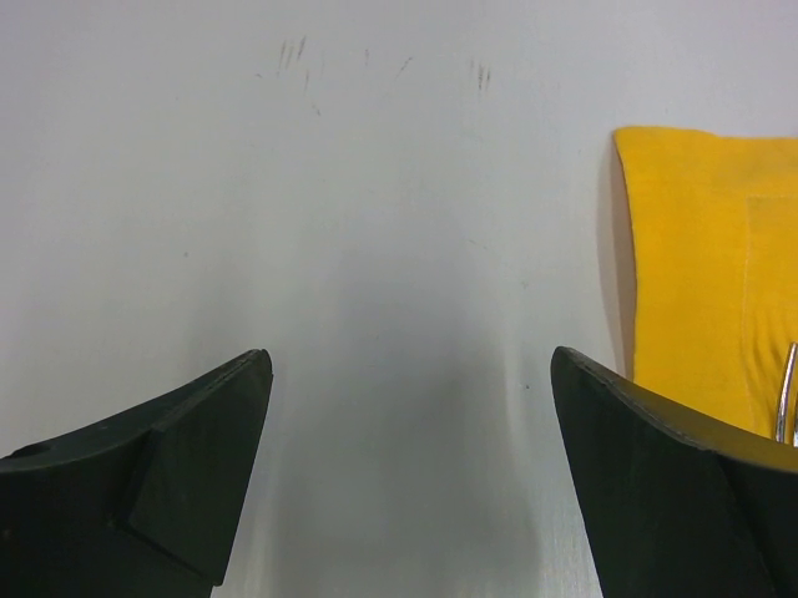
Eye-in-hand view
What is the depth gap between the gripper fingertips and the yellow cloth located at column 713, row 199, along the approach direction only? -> 0.081 metres
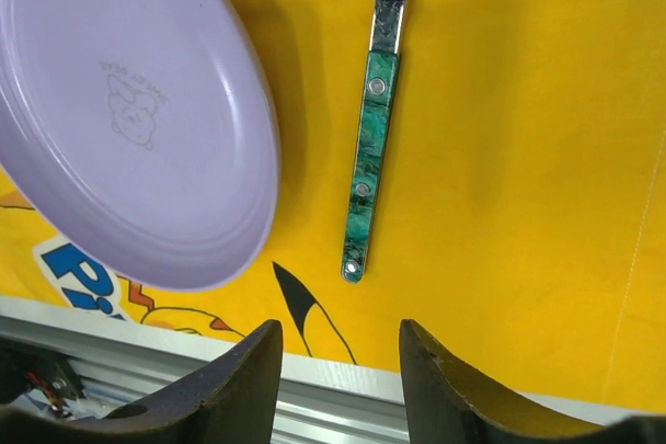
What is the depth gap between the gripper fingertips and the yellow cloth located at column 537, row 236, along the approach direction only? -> 0.048 metres
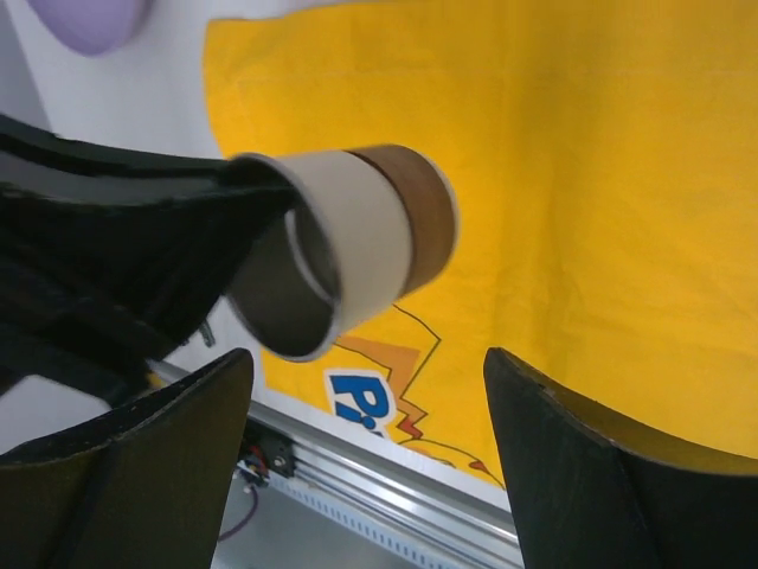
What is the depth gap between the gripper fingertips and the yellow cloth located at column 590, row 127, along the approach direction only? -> 0.159 metres
